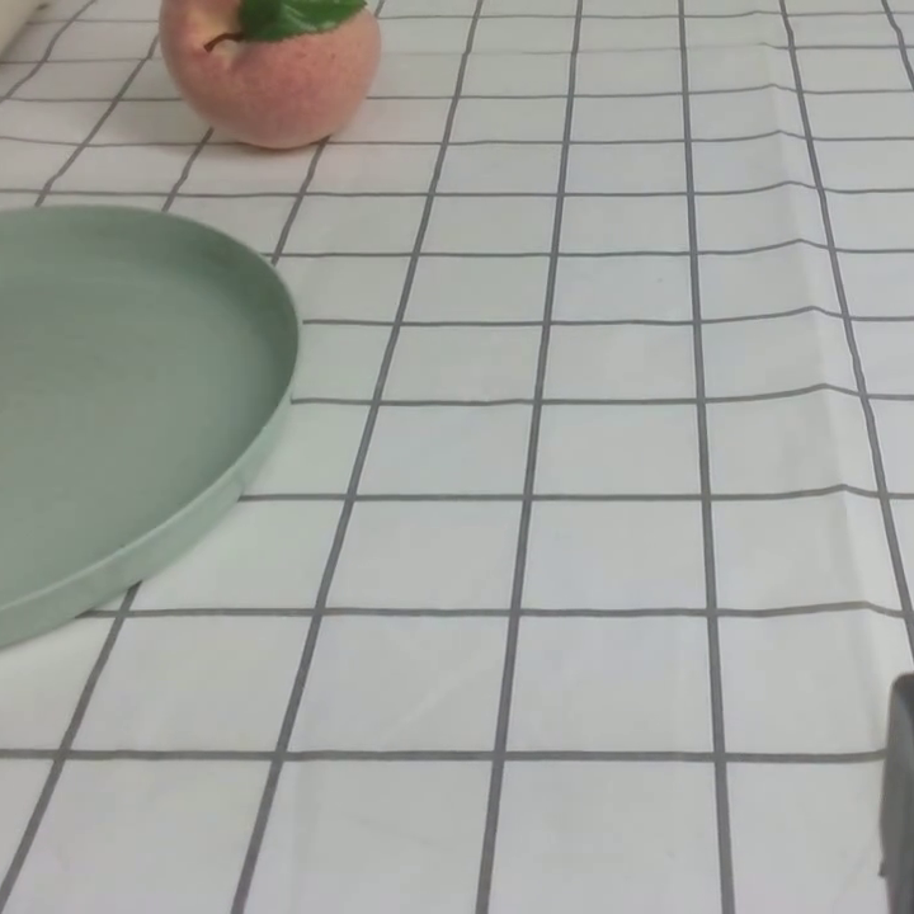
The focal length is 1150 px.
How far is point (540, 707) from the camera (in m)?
0.26
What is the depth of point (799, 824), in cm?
23.7
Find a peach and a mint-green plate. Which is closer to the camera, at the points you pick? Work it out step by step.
Peach: pixel (274, 90), depth ~ 43.3 cm
Mint-green plate: pixel (32, 359), depth ~ 35.7 cm
Depths: 35.7 < 43.3
Closer to the camera: mint-green plate
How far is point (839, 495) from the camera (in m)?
0.31
